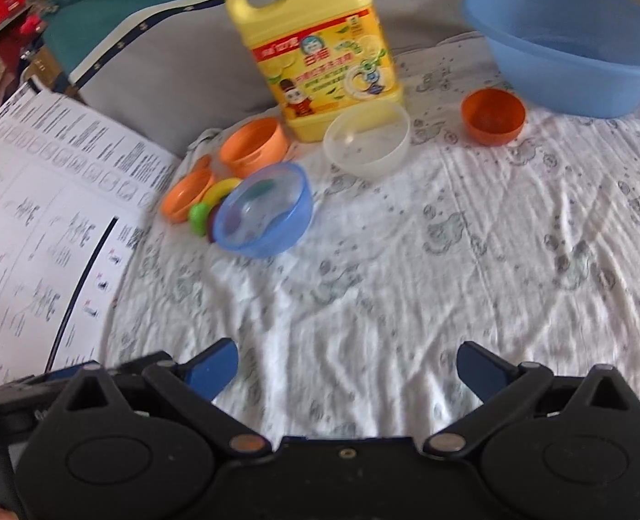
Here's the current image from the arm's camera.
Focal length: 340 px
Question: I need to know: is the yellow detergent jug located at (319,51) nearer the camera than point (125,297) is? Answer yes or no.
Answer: yes

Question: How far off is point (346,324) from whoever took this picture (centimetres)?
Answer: 25.8 centimetres, roughly.

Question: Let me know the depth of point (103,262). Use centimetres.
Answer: It's 47.0 centimetres away.

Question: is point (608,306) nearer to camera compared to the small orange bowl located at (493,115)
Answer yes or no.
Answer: yes

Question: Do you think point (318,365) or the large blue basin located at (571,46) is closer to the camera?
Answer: Point (318,365) is closest.

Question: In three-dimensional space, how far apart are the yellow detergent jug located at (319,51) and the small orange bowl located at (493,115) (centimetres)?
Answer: Somewhere around 19.4 centimetres.

